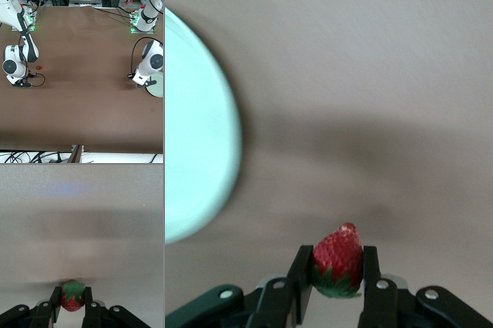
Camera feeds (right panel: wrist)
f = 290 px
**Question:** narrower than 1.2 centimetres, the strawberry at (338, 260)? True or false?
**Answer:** False

